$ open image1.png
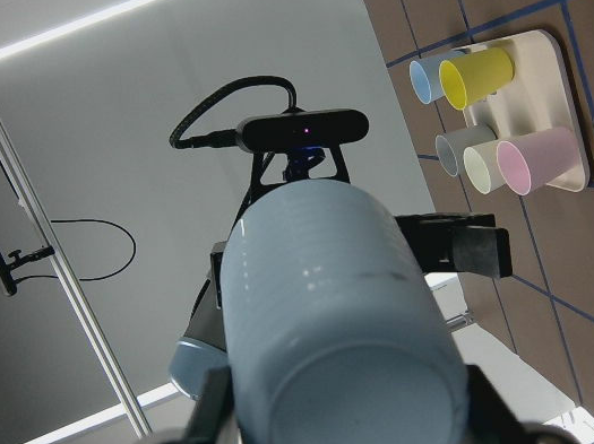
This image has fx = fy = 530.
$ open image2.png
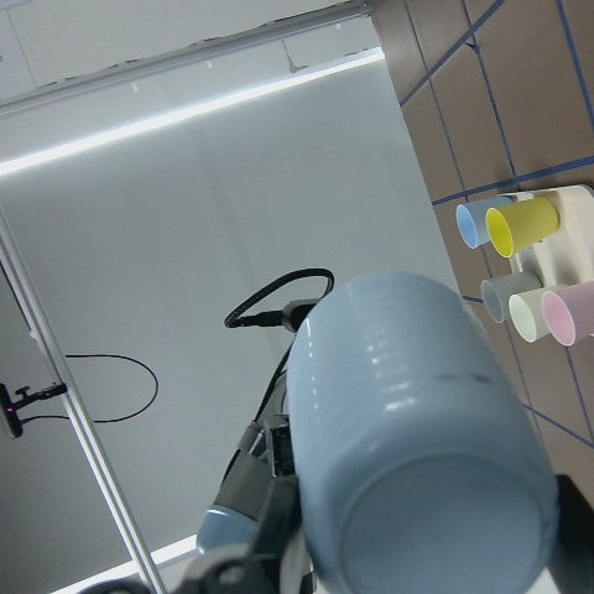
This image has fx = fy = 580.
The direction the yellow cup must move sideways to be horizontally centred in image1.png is left.
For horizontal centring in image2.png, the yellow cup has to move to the left.
